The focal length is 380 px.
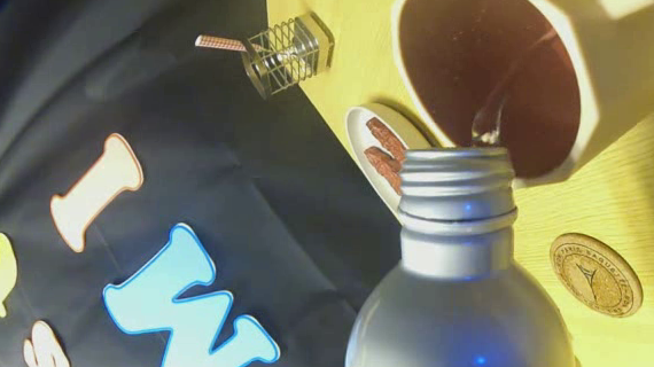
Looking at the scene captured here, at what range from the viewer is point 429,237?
0.080 meters

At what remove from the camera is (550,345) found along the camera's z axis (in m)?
0.068

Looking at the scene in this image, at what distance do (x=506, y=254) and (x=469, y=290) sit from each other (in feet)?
0.045

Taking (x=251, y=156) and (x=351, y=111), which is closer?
(x=351, y=111)

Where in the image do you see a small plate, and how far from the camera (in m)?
(366, 139), 0.536 m

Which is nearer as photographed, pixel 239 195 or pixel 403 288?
pixel 403 288

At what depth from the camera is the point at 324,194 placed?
71.5 cm

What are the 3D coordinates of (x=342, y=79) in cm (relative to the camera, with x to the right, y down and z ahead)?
(1.2, -17.1, 52.8)

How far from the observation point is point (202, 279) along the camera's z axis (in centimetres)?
69.1

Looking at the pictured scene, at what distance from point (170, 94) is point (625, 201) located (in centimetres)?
87.6

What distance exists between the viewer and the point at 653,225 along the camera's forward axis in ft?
0.572

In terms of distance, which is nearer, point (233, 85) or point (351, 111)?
point (351, 111)

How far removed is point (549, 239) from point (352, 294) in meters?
0.442

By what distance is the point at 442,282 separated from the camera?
0.078 metres

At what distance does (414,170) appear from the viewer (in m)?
0.083

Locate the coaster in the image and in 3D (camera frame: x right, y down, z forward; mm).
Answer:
(596, 275), at (215, 81, 238)

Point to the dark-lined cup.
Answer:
(521, 64)

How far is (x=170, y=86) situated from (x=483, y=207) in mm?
890

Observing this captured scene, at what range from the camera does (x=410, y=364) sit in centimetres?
7.2

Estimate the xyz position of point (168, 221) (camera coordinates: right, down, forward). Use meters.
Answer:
(-0.334, 0.068, 0.726)
